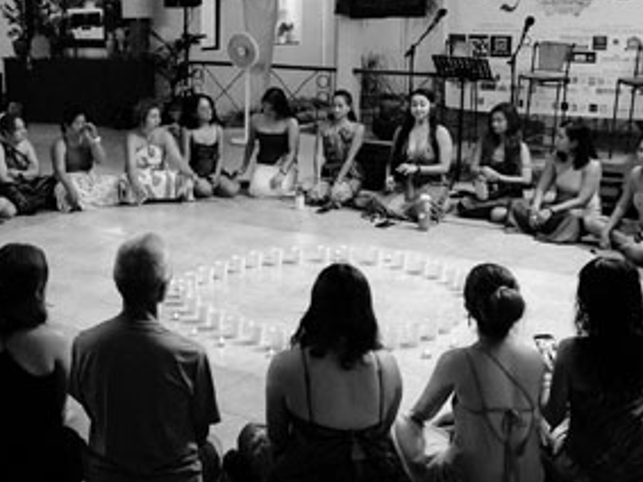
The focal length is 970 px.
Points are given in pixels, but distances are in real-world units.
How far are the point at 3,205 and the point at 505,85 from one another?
5767mm

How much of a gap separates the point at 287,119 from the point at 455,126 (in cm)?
448

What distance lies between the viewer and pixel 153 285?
109 inches

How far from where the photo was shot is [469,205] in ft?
24.4

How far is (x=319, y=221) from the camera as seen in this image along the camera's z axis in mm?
7227

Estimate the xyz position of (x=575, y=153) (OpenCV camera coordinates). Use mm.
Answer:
(1703, -603, 6879)

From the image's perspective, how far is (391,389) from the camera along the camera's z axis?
289 cm

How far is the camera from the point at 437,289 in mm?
5642

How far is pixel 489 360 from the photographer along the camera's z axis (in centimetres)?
300

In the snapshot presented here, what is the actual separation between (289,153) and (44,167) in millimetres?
2951

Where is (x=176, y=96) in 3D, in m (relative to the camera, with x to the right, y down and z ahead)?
(-1.82, -1.81, 12.03)

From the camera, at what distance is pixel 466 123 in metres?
12.1

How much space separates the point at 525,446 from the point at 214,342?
1.91 meters

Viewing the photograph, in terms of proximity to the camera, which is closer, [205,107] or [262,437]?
[262,437]

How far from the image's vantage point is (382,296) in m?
5.45

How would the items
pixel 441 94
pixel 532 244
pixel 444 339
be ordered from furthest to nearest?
pixel 441 94, pixel 532 244, pixel 444 339

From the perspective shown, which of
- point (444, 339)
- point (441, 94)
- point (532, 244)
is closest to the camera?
point (444, 339)

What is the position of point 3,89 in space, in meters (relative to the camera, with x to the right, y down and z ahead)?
(-4.28, -2.03, 12.62)

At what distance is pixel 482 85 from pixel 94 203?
195 inches

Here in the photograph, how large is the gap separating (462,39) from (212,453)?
27.0 ft

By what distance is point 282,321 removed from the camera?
5.01 m

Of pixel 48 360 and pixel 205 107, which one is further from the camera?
pixel 205 107

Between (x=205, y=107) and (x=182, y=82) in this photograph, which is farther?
(x=182, y=82)
